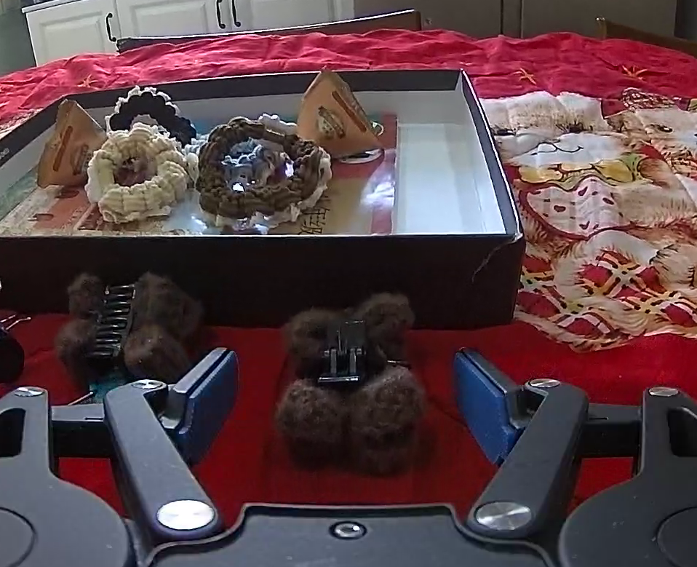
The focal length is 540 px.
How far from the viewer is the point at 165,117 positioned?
341 mm

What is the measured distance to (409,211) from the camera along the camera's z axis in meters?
0.271

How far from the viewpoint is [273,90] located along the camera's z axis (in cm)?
36.9

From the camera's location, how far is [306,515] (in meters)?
0.060

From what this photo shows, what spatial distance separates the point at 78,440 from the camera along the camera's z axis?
8.2 cm

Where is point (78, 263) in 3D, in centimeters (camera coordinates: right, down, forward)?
(-11.0, -0.6, 20.2)

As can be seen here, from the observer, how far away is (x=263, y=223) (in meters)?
0.259

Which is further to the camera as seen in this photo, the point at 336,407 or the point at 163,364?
the point at 163,364

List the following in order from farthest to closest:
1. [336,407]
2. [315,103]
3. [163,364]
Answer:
[315,103]
[163,364]
[336,407]

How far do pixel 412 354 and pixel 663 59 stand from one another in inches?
19.79

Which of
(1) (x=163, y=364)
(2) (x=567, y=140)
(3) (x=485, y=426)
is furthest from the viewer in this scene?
(2) (x=567, y=140)

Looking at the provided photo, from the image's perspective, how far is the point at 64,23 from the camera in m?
1.720

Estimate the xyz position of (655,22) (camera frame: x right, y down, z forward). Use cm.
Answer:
(85.6, -69.4, 119.4)

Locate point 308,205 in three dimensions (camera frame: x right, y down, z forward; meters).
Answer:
(-0.020, -0.039, 0.269)

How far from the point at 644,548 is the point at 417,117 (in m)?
0.348

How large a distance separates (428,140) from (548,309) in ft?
0.566

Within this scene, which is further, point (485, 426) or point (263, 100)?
point (263, 100)

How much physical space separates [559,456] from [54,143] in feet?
1.099

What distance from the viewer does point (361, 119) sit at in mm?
313

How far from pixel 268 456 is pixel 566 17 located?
1.436m

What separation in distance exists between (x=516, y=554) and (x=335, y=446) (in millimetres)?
107

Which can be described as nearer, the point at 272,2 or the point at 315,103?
the point at 315,103

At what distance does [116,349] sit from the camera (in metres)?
0.176
